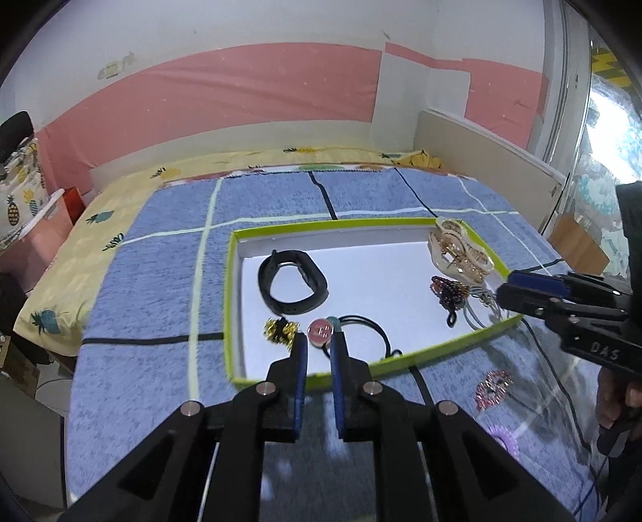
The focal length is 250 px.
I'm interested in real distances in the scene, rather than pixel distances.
**Question:** How far off is the spot at pixel 419,191 from the spot at pixel 221,241?
**Answer:** 32.9 centimetres

**Question:** Compute the depth difference, the spot at pixel 431,97 minus the spot at pixel 419,191.
**Answer:** 65.3 centimetres

**Question:** Please estimate how far the spot at pixel 431,97 lies from the spot at pixel 510,341.
**Answer:** 147.1 centimetres

**Question:** Could you tell me how far apart the spot at pixel 500,270 and the spot at pixel 183,410 really are?
**Answer:** 29.9 centimetres

